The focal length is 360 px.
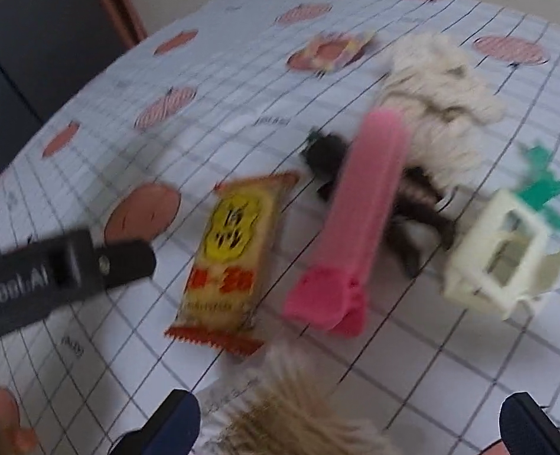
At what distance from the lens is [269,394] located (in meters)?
0.123

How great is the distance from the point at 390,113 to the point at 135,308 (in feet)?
0.595

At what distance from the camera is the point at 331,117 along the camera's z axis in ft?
0.841

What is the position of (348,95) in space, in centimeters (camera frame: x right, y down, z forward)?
(4.9, -10.4, 26.8)

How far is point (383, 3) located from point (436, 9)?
6.8 cm

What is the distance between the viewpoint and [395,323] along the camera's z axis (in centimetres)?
15.6

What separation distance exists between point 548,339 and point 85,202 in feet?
1.177

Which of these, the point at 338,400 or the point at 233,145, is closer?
the point at 338,400

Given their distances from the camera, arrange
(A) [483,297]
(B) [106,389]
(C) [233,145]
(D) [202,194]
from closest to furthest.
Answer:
(A) [483,297] < (B) [106,389] < (D) [202,194] < (C) [233,145]

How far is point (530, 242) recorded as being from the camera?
0.433 ft

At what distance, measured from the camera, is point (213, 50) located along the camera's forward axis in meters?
0.412

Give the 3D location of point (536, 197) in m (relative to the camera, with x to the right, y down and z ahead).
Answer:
(0.135, -0.022, 0.161)

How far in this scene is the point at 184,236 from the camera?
231mm

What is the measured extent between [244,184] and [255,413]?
0.126 metres

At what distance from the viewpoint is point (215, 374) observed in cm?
17.0

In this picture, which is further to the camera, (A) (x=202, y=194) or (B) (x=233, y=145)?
(B) (x=233, y=145)

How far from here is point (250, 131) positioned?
27.5cm

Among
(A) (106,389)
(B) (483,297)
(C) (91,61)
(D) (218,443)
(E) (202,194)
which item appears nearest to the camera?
(D) (218,443)

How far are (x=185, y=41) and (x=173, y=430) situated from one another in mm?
524

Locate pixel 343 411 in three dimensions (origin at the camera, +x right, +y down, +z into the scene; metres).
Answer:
(0.026, 0.079, 0.140)

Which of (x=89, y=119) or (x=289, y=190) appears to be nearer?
(x=289, y=190)

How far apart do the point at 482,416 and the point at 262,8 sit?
0.547 meters

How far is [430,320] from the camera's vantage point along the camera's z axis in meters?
0.151
